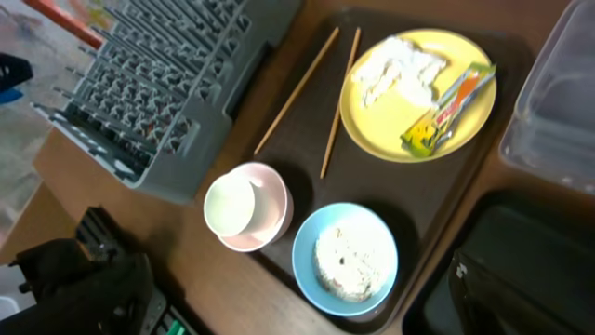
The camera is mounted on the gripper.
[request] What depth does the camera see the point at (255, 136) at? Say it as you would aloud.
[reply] Fifty centimetres.
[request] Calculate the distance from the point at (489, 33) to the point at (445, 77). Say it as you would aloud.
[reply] Eight centimetres.
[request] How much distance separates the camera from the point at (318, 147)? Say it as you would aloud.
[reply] Forty-four centimetres.
